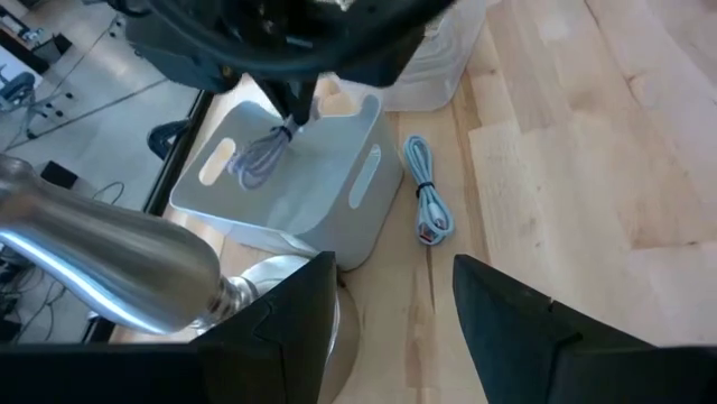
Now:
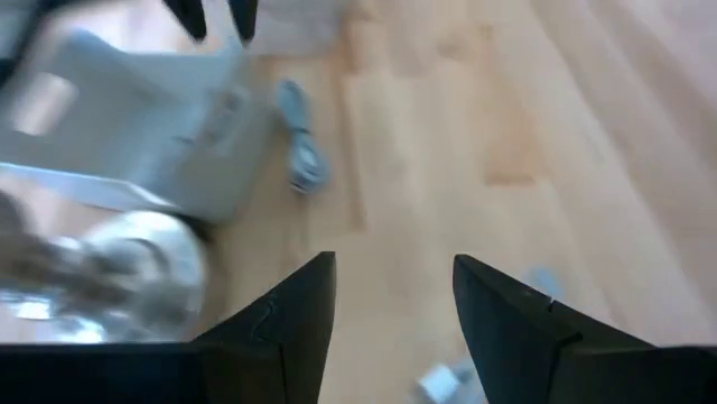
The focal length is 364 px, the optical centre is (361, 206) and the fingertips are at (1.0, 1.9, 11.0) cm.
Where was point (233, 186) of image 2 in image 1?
[365, 236]
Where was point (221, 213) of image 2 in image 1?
[352, 260]
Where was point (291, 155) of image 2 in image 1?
[419, 208]
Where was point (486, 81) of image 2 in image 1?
[630, 134]
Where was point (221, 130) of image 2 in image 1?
[359, 186]
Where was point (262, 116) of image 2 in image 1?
[393, 171]
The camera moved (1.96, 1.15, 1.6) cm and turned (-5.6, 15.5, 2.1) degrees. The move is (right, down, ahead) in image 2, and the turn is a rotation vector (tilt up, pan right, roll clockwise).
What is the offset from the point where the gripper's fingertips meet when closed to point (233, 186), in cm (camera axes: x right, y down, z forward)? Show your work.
Same point in image 1: (365, 236)
Lens distortion: small
Without the rotation = (365, 236) rotated by (5.6, -15.5, -2.1) degrees = (265, 202)
Shift in x = 265 - 233 = 32 px
Pixels from centre = 265 - 361 = -96 px
Depth = (focal length · move right - pixels from centre · move ahead) / shift = (364 · 1.96 - (-96) · 1.6) / 32 = (713.44 - (-153.6)) / 32 = 867.04 / 32 = 27.1 cm
Right of the camera = (x - centre x) · depth / focal length = (233 - 361) · 27.1 / 364 = -9.5 cm
Down from the camera = (y - centre y) · depth / focal length = (186 - 206) · 27.1 / 364 = -1.5 cm
Offset = (right, down, depth) - fingertips = (-9.5, -1.5, 27.1) - (1.0, 1.9, 11.0) = (-10.5, -3.4, 16.1) cm
Is that point where the fingertips would close? no
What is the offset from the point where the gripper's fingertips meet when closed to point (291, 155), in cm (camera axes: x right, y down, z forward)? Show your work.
Same point in image 1: (419, 208)
Lens distortion: small
Without the rotation = (419, 208) rotated by (5.6, -15.5, -2.1) degrees = (319, 172)
Shift in x = 319 - 291 = 28 px
Pixels from centre = 319 - 361 = -42 px
Depth = (focal length · move right - pixels from centre · move ahead) / shift = (364 · 1.96 - (-42) · 1.6) / 28 = (713.44 - (-67.2)) / 28 = 780.64 / 28 = 27.9 cm
Right of the camera = (x - centre x) · depth / focal length = (291 - 361) · 27.9 / 364 = -5.4 cm
Down from the camera = (y - centre y) · depth / focal length = (155 - 206) · 27.9 / 364 = -3.9 cm
Offset = (right, down, depth) - fingertips = (-5.4, -3.9, 27.9) - (1.0, 1.9, 11.0) = (-6.4, -5.8, 16.9) cm
Is that point where the fingertips would close? no
